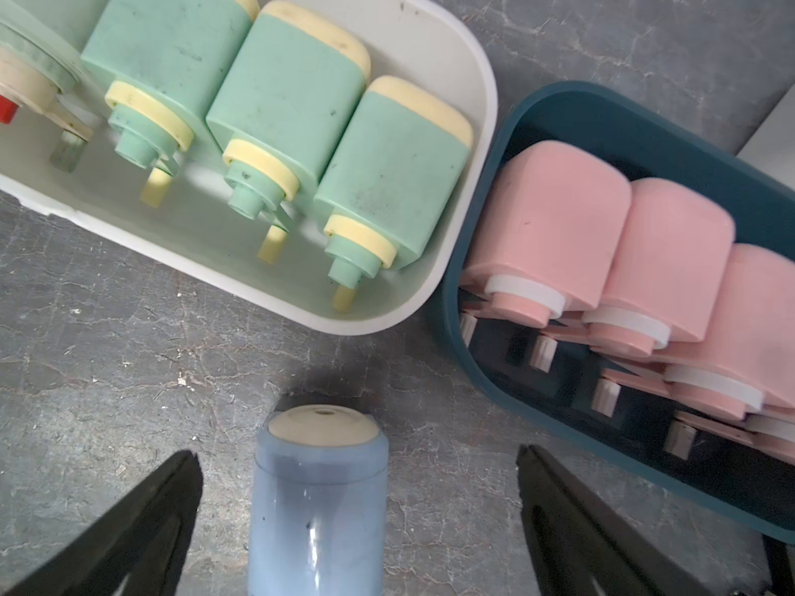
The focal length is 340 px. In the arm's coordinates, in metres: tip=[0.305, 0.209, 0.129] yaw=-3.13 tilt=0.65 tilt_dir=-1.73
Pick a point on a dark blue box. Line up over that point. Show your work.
Dark blue box: pixel (612, 112)
Going straight down, the gripper lands at: (347, 446)
Gap right in the picture ≈ 0.144 m
Gap up in the picture ≈ 0.151 m
Picture right, in the arm's axes = (cos(yaw), sin(yaw)) = (cos(-3.13), sin(-3.13)) = (-1.000, -0.012)
Picture up, in the arm's axes = (-sin(yaw), cos(yaw)) = (0.012, -1.000)
Move = gap right * picture right + gap up * picture up = 0.144 * (-1.000, -0.012) + 0.151 * (0.012, -1.000) = (-0.142, -0.153) m
Goal = tip + move = (0.305, 0.209) + (-0.142, -0.153) = (0.163, 0.056) m
Length of the move = sqrt((-0.142)^2 + (-0.153)^2) = 0.209 m
Already lined up (within 0.02 m)? 0.209 >= 0.02, so no
